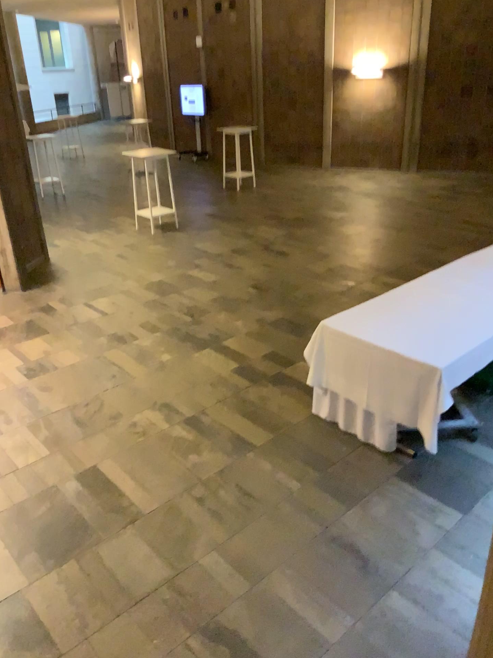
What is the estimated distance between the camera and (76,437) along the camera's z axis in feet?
12.3

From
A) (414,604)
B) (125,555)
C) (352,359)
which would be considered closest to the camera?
(414,604)

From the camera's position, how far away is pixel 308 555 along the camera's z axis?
109 inches

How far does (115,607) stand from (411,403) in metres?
1.91

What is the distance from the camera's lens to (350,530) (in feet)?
9.60

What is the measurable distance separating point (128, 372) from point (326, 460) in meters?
1.88

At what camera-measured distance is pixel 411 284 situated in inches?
161

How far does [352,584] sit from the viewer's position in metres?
2.61

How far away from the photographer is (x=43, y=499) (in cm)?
321

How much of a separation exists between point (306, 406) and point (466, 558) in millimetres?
1541

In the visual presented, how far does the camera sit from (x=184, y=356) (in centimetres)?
474

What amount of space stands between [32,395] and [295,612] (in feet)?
8.75

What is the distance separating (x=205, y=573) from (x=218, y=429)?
1199mm

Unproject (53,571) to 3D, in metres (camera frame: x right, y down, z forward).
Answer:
(-0.96, 1.20, 2.74)

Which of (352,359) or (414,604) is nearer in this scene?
(414,604)

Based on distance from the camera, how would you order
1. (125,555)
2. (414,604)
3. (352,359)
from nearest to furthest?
(414,604) → (125,555) → (352,359)

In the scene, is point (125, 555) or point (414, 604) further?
point (125, 555)

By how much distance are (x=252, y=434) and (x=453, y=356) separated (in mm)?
1395

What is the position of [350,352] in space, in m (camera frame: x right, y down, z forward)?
(0.65, 0.14, 3.44)

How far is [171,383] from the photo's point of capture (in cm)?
436

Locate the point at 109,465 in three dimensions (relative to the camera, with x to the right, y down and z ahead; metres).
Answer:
(-0.86, 0.86, 3.47)

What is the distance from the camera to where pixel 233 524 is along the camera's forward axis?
9.80 feet
